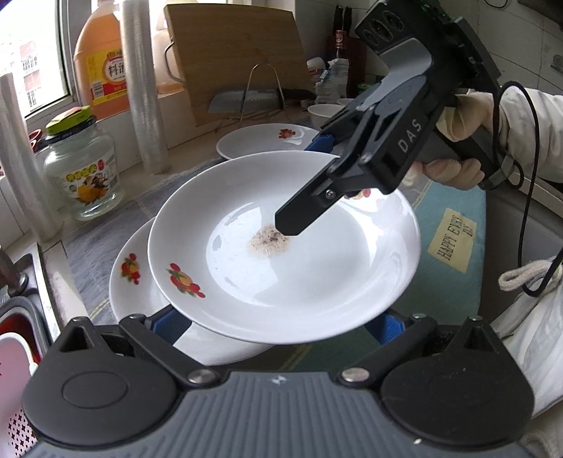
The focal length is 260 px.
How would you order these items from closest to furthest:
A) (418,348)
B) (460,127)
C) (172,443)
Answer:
(172,443), (418,348), (460,127)

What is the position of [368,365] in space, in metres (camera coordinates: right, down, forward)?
(0.025, 0.036, 0.064)

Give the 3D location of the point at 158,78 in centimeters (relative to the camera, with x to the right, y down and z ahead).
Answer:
(-24.8, -32.6, 42.9)

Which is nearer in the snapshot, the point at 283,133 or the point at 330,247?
the point at 330,247

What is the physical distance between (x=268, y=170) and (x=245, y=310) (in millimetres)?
130

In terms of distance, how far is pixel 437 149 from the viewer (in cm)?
16.8

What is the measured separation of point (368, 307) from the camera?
12.1cm

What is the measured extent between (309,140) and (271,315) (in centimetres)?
37.5

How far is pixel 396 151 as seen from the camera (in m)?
0.10

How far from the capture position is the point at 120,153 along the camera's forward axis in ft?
1.32

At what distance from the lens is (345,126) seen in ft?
0.68

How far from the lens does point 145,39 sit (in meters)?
0.27

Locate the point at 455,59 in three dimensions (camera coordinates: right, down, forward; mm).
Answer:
(112, -111, 107)

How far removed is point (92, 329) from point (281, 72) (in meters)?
0.61

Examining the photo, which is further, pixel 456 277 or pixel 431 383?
pixel 456 277

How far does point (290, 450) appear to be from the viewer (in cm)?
3.8

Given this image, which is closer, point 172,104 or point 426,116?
point 426,116

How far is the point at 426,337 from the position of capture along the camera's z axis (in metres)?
0.08

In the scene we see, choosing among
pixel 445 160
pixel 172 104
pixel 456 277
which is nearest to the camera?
pixel 445 160

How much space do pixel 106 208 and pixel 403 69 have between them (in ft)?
1.29

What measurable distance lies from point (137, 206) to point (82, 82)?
0.27m

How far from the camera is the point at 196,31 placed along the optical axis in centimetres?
35.4

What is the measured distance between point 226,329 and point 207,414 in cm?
6.9
